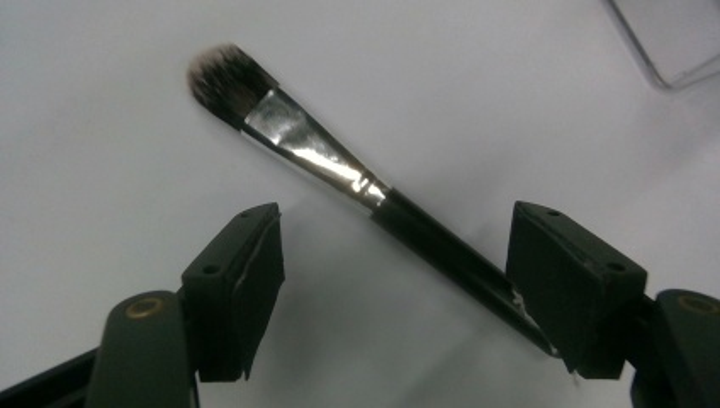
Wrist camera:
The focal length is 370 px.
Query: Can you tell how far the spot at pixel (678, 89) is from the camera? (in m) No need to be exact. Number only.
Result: 0.13
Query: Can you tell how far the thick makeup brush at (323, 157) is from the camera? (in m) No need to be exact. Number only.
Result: 0.11
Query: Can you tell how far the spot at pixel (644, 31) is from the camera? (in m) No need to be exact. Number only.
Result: 0.13
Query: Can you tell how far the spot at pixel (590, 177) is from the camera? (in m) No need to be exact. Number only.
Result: 0.12
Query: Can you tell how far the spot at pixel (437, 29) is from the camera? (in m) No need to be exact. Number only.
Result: 0.12
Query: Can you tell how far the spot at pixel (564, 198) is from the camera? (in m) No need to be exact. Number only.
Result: 0.12
